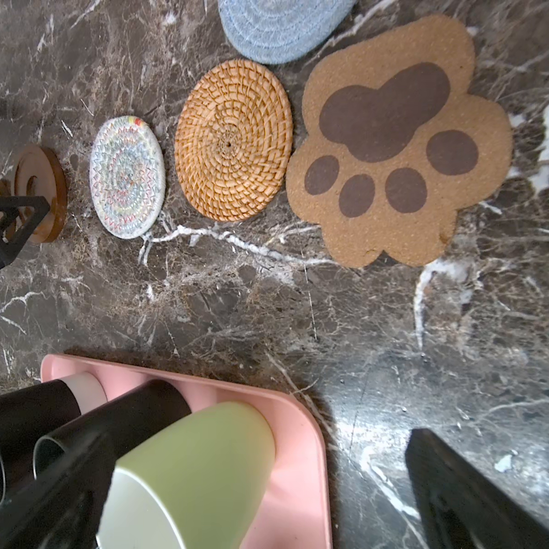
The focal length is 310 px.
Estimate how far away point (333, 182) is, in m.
0.190
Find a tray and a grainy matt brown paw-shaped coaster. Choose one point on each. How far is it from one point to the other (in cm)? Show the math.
Tray: pixel (292, 521), depth ≈ 23.5 cm
Grainy matt brown paw-shaped coaster: pixel (402, 155), depth ≈ 17.0 cm
Difference in the image plane ≈ 24.4 cm
Depth difference = 23.5 - 17.0 = 6.5 cm
Distance = √(difference in the image plane² + depth difference²) = √(24.4² + 6.5²) = 25.3 cm
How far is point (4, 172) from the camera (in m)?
0.425
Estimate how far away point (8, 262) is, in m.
0.301
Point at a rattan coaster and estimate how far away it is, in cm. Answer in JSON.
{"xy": [234, 122], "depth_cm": 22.3}
